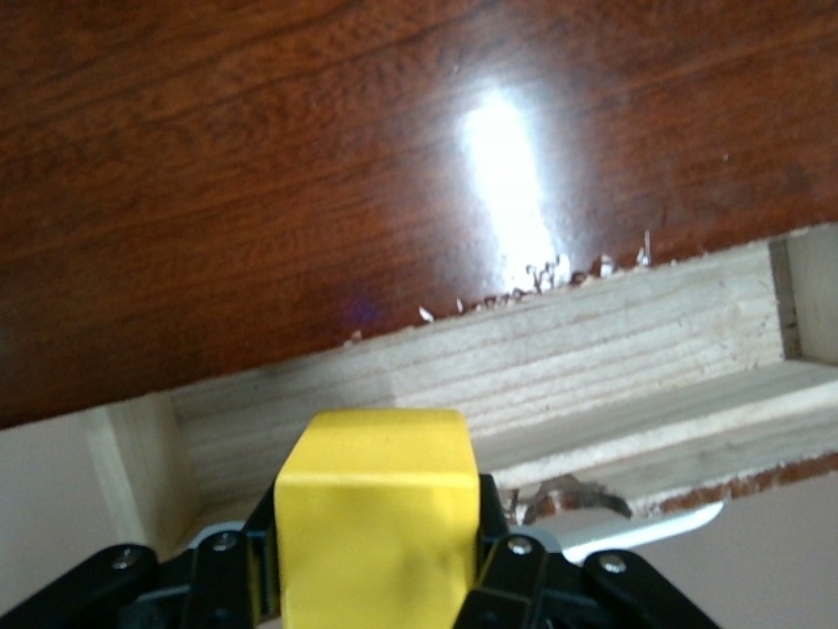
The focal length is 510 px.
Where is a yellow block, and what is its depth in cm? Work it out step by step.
Position in the image: (376, 490)
Edges: (276, 519), (478, 519)
Size in pixels = 478 - 276 = 202 px
True size ~ 4.9 cm
Depth = focal length * true size / size in pixels = 510 * 4.9 / 202 = 12.4 cm
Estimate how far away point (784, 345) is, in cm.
25.0
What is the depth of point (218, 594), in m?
0.093
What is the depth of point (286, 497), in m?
0.123
